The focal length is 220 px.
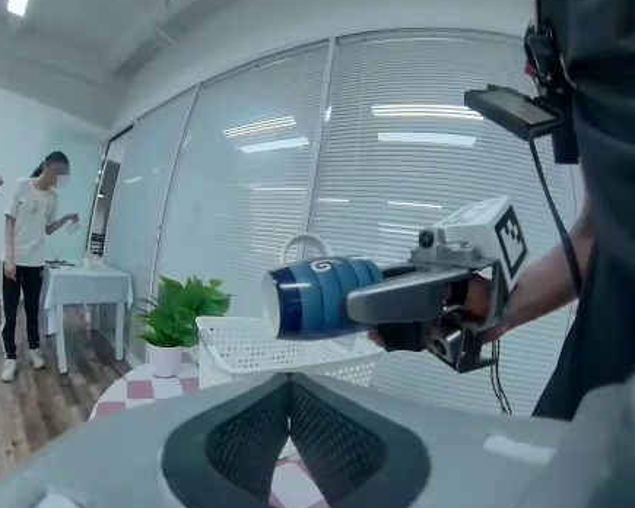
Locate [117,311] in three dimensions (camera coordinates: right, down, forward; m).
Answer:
(-1.652, 0.468, 1.369)

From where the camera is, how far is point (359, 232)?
87.8cm

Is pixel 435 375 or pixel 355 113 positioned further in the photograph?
pixel 355 113

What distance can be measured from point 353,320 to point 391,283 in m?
0.038

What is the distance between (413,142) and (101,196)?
3.465m

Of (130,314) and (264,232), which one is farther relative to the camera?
(130,314)

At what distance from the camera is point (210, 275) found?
111.0 cm

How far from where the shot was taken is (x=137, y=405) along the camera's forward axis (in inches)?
12.93

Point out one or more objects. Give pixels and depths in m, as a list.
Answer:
- cup [324,295]: 0.157 m
- basket [269,353]: 0.536 m

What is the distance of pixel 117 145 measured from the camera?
2.081 metres

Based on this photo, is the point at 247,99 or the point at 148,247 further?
the point at 148,247

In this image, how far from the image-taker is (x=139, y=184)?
5.088 ft

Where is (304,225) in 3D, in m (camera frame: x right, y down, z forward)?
(-0.056, -0.123, 0.944)

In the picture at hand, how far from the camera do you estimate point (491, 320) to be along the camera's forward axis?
0.156 metres

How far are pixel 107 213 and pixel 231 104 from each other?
2181 mm

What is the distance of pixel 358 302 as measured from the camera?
0.154m

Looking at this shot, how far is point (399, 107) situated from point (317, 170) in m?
0.472

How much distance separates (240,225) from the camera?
42.41 inches
